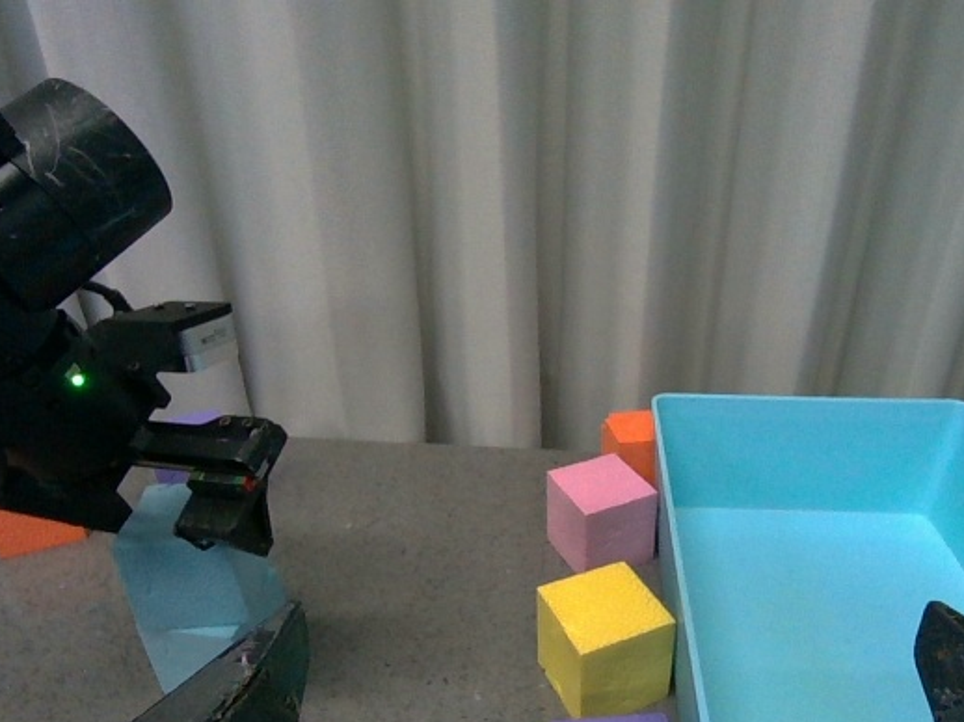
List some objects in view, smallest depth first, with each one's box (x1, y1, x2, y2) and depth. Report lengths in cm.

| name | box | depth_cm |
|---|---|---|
| yellow cube | [538, 562, 676, 718] | 39.5 |
| pink cube | [547, 454, 659, 573] | 50.2 |
| orange cube | [601, 409, 657, 486] | 59.1 |

